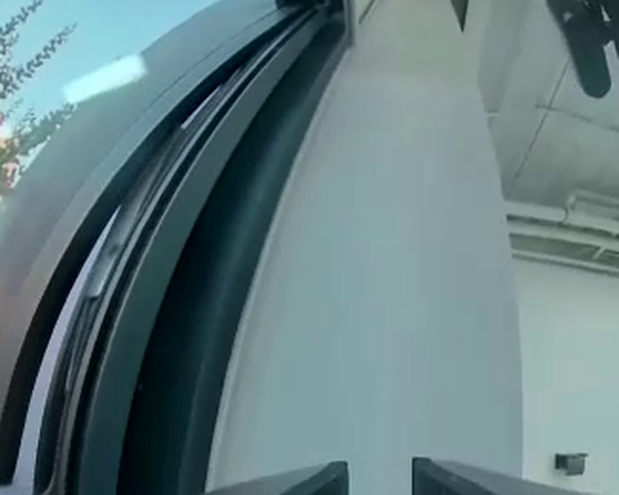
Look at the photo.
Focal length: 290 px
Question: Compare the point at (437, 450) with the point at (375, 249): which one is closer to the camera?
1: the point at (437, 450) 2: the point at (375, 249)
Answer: 1: the point at (437, 450)

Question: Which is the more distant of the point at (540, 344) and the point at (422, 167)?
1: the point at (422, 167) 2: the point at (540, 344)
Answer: 2: the point at (540, 344)

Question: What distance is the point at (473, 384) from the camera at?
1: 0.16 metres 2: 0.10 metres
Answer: 1: 0.16 metres

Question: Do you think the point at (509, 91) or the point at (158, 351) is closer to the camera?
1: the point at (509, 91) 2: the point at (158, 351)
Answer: 2: the point at (158, 351)

